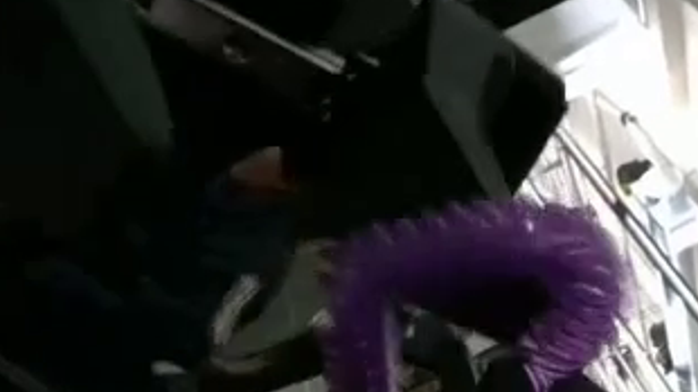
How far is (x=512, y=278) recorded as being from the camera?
0.10m

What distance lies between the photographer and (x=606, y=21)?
11.896 feet

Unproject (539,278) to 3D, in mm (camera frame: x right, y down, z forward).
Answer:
(27, 11, 99)

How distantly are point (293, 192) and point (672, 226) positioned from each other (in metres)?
4.00

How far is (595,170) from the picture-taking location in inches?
160.93

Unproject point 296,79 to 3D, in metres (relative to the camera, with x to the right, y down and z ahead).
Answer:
(-0.011, -0.027, 0.181)

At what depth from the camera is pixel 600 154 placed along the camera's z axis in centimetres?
406.0

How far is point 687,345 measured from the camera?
3.83 m

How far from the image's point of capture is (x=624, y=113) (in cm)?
390.0

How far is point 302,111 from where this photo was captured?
183mm

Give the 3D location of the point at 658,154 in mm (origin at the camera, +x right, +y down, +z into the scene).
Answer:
(1672, -236, 3769)

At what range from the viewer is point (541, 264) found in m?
0.10

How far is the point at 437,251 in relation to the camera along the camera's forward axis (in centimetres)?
10.3
